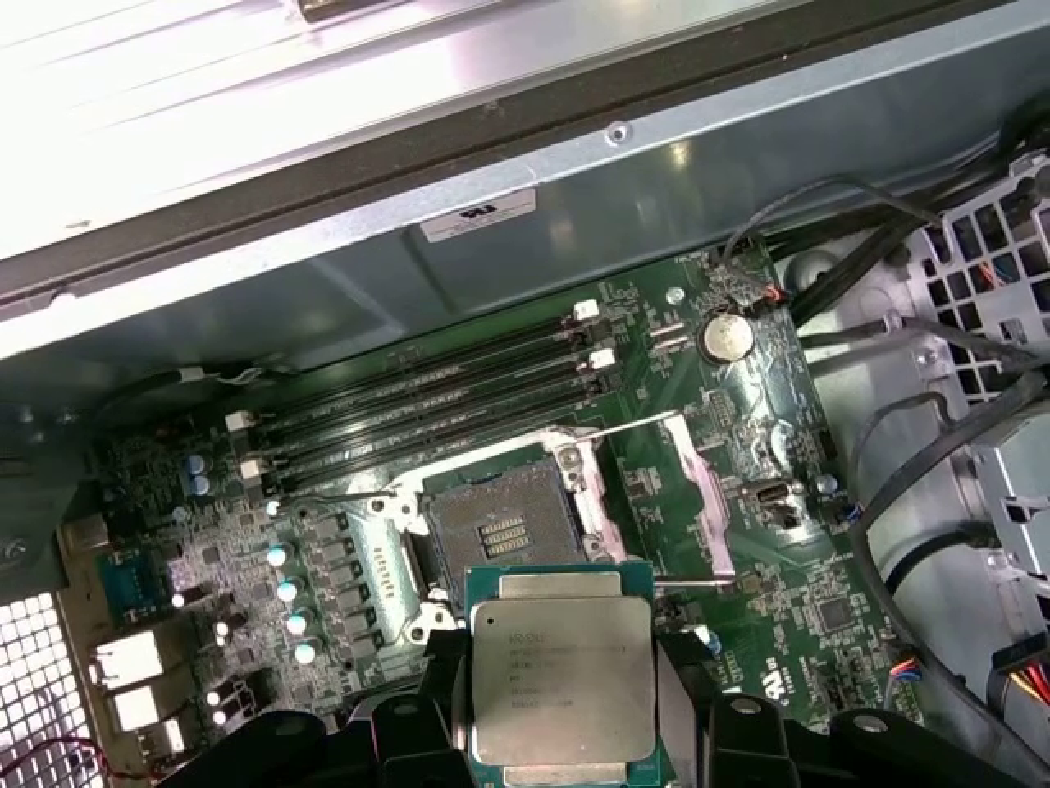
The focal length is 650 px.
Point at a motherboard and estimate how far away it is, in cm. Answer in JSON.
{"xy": [625, 417], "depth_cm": 27.3}
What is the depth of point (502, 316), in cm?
27.5
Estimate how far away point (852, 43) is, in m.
0.127
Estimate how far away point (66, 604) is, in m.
0.241
